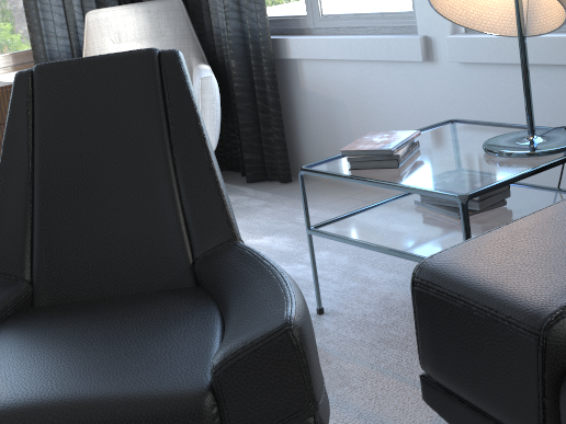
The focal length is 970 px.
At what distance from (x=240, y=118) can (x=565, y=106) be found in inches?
60.6

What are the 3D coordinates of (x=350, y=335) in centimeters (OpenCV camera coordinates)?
(17, 31, 251)

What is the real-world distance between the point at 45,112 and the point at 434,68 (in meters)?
1.67

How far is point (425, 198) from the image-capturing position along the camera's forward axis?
8.62 ft

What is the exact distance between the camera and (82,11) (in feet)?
13.9

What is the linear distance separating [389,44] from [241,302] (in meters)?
1.95

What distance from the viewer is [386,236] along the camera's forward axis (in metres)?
2.47

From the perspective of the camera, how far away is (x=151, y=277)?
2.02 meters

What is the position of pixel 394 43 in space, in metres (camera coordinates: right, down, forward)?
(0.39, -0.60, 3.41)

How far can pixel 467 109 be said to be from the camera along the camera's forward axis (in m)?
3.26

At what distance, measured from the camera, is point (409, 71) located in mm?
3433

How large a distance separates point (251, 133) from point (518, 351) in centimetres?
268

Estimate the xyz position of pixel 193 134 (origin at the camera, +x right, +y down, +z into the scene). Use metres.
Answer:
(-0.19, -0.16, 2.02)

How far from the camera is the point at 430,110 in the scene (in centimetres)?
341

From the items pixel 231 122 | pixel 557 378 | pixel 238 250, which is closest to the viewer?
pixel 557 378

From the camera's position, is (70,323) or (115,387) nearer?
(115,387)

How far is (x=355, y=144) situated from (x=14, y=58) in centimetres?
219

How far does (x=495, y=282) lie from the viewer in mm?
1598

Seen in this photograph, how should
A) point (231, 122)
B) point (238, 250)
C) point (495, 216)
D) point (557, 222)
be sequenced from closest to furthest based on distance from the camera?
point (557, 222), point (238, 250), point (495, 216), point (231, 122)

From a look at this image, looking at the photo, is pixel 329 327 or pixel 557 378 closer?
pixel 557 378

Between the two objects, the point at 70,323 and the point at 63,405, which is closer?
the point at 63,405

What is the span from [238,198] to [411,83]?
2.97 ft

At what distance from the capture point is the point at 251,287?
173cm
